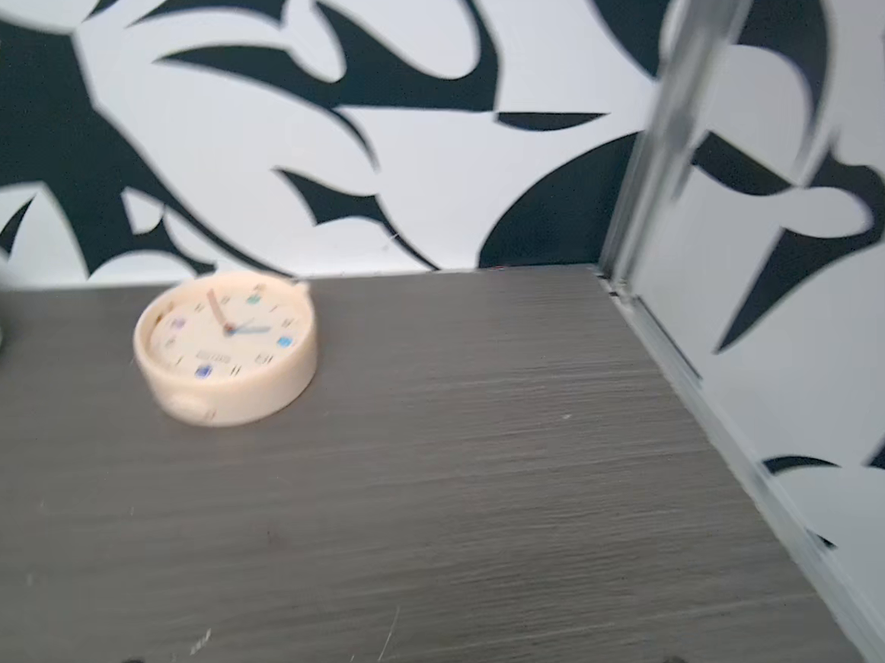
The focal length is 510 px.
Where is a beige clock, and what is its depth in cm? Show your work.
Location: (222, 333)
Opposite edges: (139, 366), (315, 332)
Apparent span = sqrt((315 - 139)^2 + (366 - 332)^2) = 179 px
Real span ≈ 11.1 cm
Distance = focal length * real span / apparent span = 510 * 11.1 / 179 = 31.6 cm
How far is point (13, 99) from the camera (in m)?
0.398
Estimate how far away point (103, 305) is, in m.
0.426
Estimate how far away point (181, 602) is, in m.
0.258
